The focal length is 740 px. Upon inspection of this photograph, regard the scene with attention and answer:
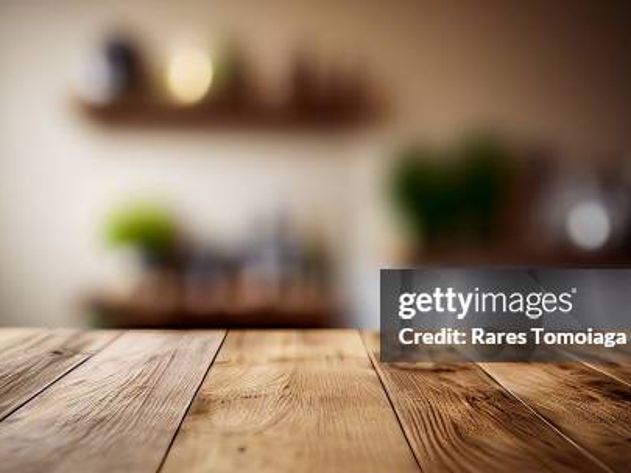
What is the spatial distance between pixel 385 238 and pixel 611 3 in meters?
1.42

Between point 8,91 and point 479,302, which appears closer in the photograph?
point 479,302

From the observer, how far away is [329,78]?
10.2 feet

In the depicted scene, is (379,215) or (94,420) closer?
(94,420)

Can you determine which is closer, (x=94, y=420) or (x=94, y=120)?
(x=94, y=420)

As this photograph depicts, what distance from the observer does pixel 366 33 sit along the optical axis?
310cm

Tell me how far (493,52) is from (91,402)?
270cm

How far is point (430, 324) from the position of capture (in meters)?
1.07

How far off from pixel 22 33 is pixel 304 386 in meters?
2.65

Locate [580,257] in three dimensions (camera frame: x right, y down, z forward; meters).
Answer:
(1.01, 0.08, 2.84)

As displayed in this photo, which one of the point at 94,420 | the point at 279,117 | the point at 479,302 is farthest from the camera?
the point at 279,117

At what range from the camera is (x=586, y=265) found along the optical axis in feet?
9.37

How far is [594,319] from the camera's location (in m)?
1.07

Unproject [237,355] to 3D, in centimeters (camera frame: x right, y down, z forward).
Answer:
(-12, 19, 117)

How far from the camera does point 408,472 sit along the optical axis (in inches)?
24.6

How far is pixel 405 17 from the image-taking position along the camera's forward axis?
3.12 m

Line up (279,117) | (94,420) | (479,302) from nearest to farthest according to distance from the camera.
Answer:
1. (94,420)
2. (479,302)
3. (279,117)

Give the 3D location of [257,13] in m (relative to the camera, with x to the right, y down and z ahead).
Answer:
(-0.24, -0.95, 3.08)

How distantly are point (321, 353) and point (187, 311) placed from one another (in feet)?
5.59

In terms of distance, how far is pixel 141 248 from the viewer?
9.52 feet

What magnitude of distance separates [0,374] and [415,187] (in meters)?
2.18

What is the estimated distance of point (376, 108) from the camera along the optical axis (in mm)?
3115

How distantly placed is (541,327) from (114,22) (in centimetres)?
254
